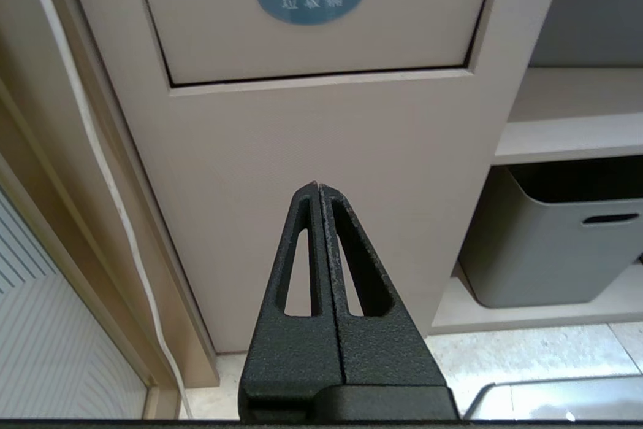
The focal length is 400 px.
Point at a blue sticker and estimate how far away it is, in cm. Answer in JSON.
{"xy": [306, 6], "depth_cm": 34.9}
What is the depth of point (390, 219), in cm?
52.5
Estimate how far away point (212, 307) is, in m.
0.677
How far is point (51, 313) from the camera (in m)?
0.409
